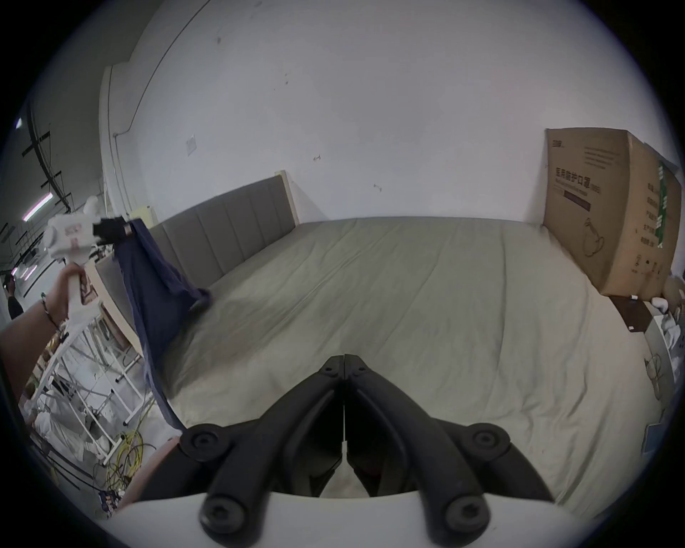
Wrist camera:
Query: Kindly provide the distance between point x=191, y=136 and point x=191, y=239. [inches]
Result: 61.3 in
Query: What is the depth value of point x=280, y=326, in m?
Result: 0.480 m
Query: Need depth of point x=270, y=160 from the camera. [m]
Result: 1.165 m
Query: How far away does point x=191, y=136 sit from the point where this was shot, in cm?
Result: 127.8 cm
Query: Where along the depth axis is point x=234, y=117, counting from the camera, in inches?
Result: 41.4 in
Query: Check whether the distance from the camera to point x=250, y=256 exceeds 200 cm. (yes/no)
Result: No
